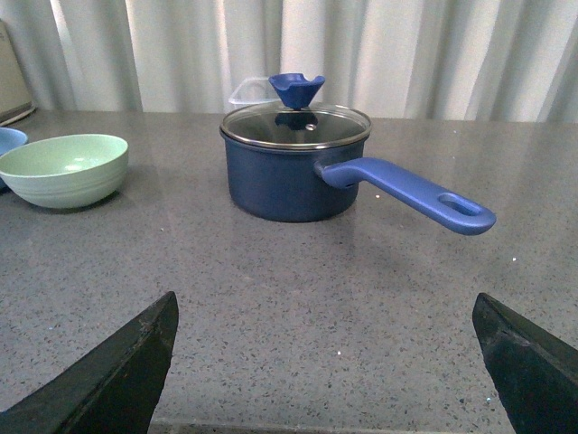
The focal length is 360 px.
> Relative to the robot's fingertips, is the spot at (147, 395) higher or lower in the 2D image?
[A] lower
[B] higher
[A] lower
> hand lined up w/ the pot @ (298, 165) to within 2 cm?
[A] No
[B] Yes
[A] No
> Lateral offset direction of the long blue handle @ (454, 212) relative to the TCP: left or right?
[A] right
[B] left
[A] right
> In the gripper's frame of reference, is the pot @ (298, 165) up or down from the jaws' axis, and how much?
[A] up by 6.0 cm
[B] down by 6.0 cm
[B] down by 6.0 cm
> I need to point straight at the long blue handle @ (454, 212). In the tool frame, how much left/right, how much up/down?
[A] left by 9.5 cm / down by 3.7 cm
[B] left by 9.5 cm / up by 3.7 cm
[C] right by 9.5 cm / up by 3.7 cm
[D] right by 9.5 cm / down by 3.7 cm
[D] right by 9.5 cm / down by 3.7 cm
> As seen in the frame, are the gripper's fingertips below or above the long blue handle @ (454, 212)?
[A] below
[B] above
[A] below
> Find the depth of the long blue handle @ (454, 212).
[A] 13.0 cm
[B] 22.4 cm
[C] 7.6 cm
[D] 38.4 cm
[B] 22.4 cm
